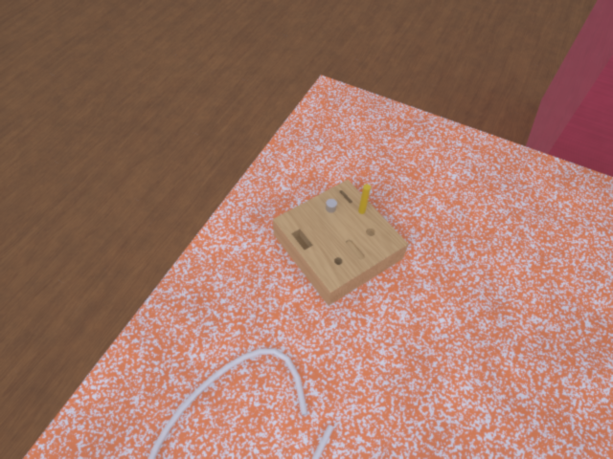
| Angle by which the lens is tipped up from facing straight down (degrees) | 34 |
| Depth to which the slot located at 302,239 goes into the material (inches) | 0.5 |
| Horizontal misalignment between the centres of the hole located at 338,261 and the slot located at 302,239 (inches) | 1.7 |
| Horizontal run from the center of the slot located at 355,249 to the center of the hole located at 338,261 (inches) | 0.8 |
